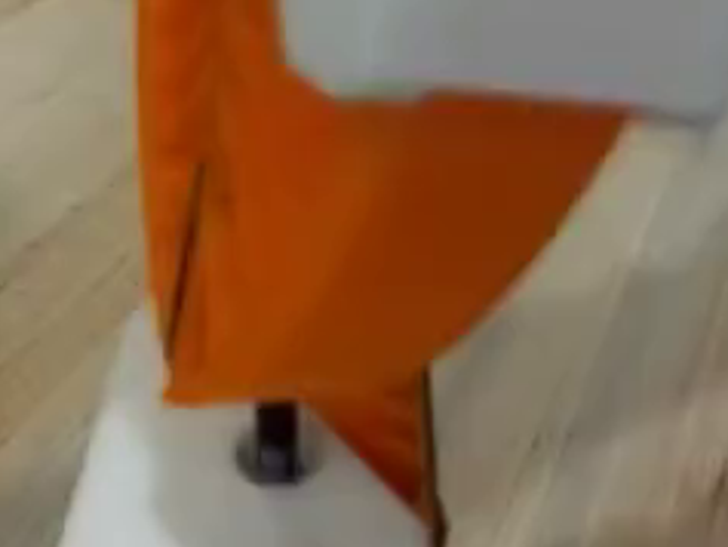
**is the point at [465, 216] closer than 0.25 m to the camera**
yes

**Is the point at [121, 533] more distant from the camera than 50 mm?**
yes

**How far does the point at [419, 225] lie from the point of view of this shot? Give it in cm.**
Approximately 10.5 cm.

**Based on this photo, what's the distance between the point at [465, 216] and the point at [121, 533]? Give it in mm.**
Around 50 mm, point to point.

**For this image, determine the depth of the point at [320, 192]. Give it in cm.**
About 10.6 cm.

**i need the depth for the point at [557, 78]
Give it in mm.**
About 87 mm from the camera.

